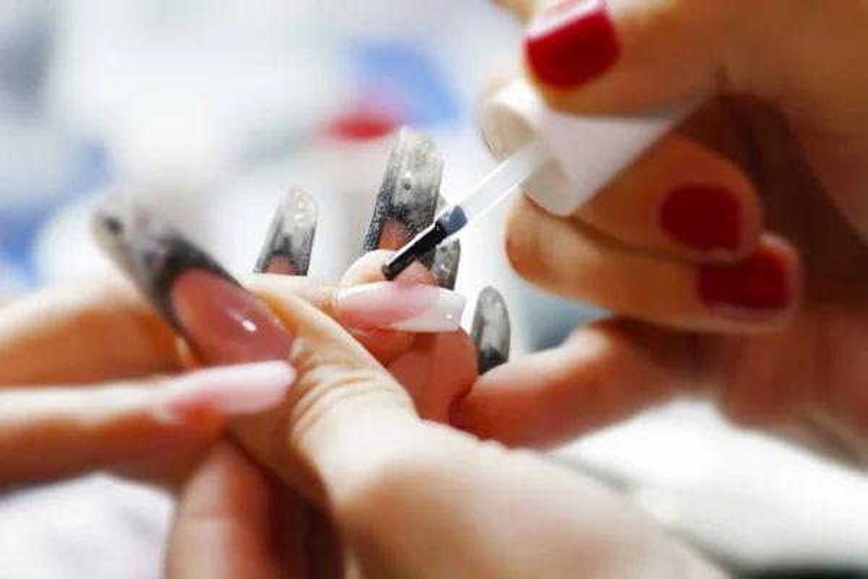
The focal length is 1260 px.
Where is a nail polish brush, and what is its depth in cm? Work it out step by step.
Position in the image: (541, 162)
Opposite edges: (382, 269), (692, 107)
Apparent size = sqrt((692 - 382)^2 + (269 - 107)^2) = 350 px
Physical size: about 5.5 cm
Depth = focal length * physical size / apparent size = 1260 * 5.5 / 350 = 19.8 cm
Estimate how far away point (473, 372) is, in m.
0.209
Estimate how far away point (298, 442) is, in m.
0.171
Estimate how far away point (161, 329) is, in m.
0.160
